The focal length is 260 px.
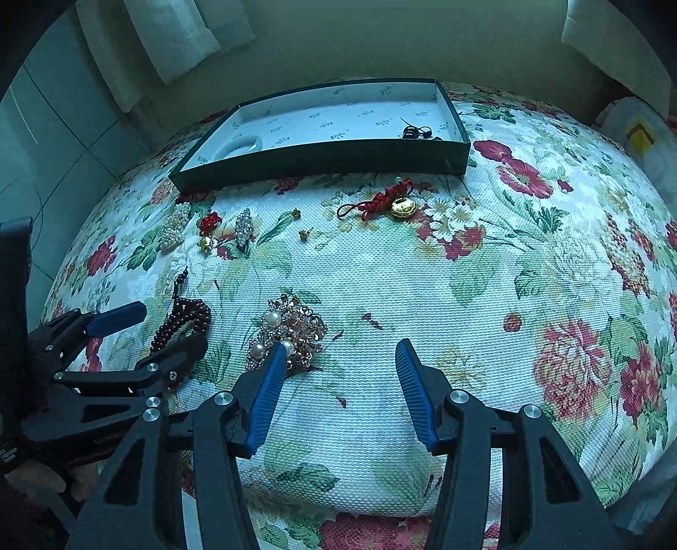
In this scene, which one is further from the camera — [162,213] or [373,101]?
[373,101]

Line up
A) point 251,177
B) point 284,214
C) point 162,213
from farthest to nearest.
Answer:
point 162,213, point 251,177, point 284,214

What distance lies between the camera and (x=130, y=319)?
0.525 ft

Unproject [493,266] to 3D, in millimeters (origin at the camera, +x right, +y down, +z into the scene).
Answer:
(102, -11, 153)

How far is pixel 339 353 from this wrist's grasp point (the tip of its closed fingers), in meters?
0.015

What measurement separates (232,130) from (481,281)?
0.418 m

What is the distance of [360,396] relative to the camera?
0.425ft

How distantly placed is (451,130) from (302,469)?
321mm

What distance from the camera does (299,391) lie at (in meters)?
0.136

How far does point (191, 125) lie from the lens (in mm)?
528

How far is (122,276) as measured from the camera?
0.737 ft

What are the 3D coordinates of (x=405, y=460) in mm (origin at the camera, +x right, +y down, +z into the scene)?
(31, 87, 103)

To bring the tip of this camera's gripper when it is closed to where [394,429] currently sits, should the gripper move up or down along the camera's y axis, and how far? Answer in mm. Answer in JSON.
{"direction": "down", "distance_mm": 38}

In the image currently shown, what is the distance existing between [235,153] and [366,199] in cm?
21.6

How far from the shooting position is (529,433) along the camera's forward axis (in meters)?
0.053

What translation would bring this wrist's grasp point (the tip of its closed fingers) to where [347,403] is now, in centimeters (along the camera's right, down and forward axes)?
(0.2, 2.8, -0.1)

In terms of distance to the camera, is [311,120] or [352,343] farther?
[311,120]

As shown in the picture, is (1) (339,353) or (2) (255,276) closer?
(1) (339,353)

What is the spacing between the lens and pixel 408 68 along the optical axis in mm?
429

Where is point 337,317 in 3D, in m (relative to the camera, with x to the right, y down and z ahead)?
(-0.003, 0.021, 0.156)

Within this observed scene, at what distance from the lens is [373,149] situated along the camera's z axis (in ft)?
0.645

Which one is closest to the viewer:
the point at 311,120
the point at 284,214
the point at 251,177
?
the point at 284,214

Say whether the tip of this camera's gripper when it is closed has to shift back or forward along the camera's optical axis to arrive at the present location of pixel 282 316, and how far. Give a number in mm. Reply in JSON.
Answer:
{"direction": "forward", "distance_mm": 20}

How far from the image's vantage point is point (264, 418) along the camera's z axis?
3.15 inches

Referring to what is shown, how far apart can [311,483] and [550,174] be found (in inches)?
13.13

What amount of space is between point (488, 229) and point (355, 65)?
0.544 metres

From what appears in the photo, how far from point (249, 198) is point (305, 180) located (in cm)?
5.9
